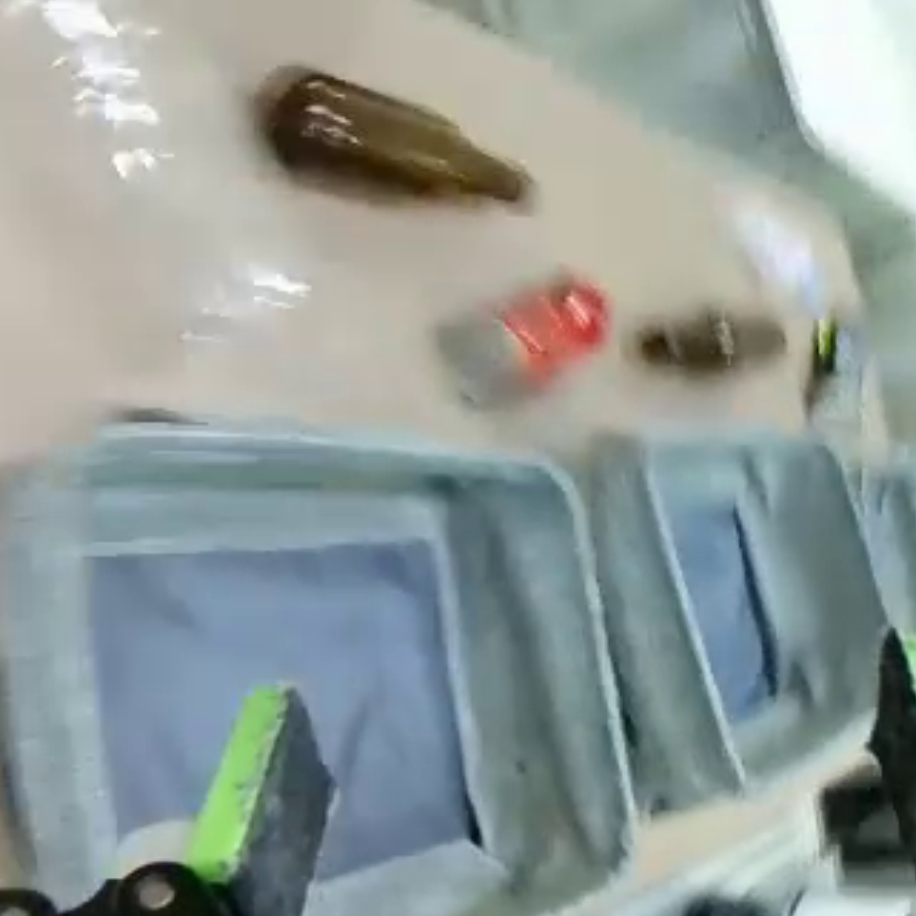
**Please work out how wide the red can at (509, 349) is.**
5.3 centimeters

